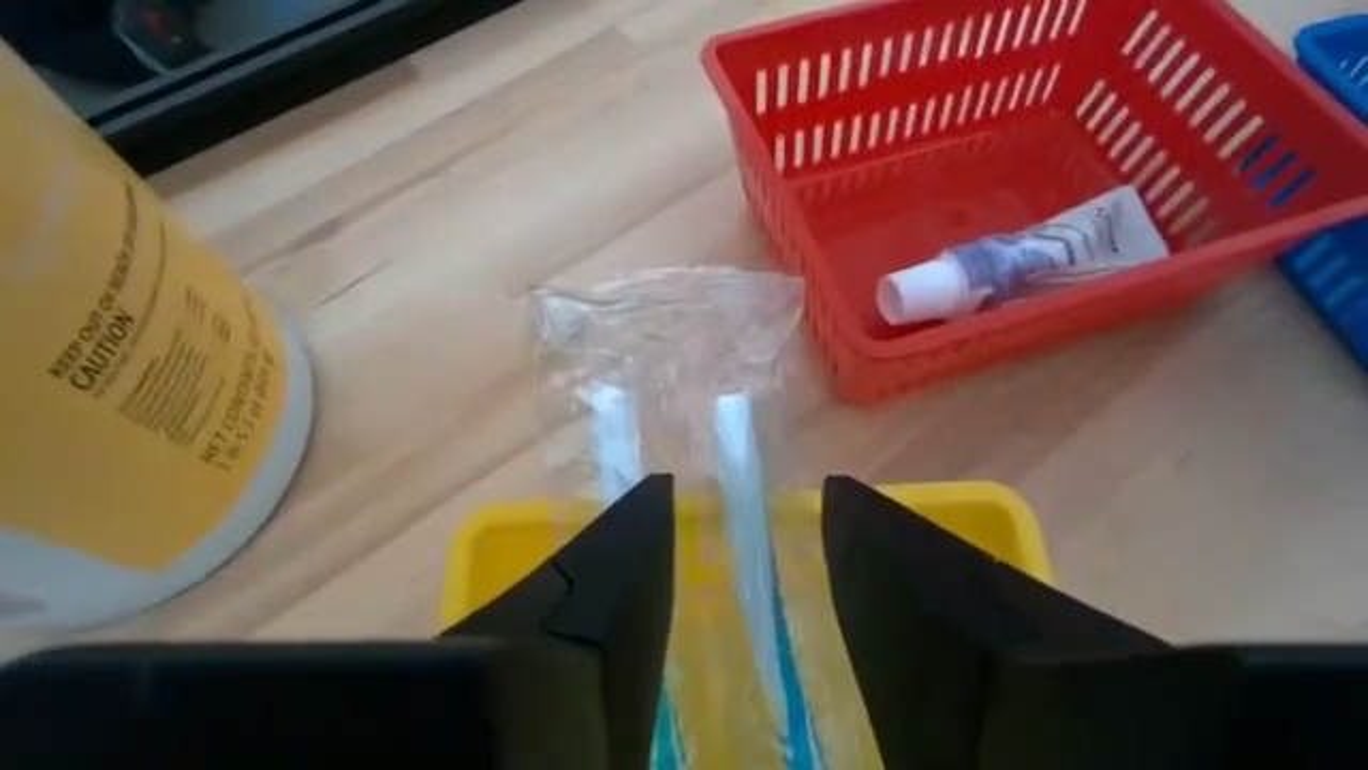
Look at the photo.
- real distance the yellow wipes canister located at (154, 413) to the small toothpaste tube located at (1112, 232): 26.2 centimeters.
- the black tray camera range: 24.3 centimeters.
